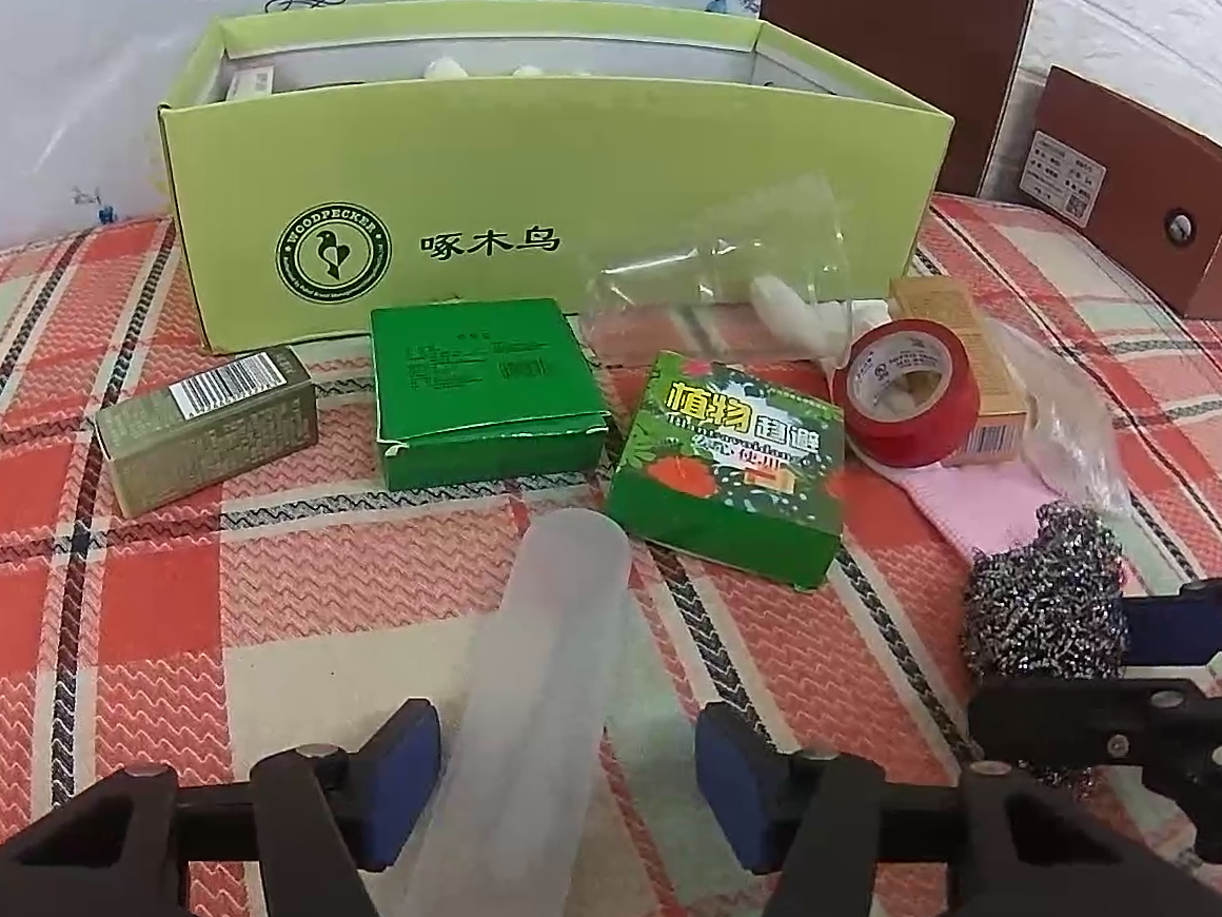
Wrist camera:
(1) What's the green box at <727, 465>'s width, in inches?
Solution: That'd be about 2.2in.
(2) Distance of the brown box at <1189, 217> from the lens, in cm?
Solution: 34.8cm or so.
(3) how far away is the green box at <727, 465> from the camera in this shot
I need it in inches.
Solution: Maybe 7.8in.
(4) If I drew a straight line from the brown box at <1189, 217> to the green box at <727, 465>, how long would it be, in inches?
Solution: They're about 16.6in apart.
